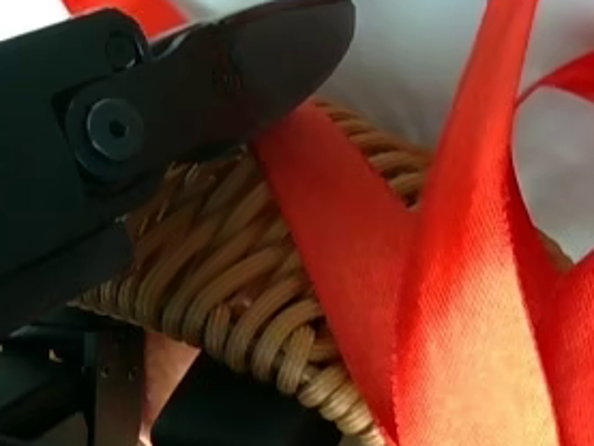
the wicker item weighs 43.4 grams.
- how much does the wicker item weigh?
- 43.4 grams
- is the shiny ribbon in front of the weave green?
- no, the ribbon is red.
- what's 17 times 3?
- it's 51
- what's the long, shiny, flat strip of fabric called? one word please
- ribbon
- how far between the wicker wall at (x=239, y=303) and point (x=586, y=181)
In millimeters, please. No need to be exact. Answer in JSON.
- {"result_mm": 103}
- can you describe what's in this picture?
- a black gripper is up close to a brown woven wicker piece with shiny red ribbon draped over it, against a pale background.
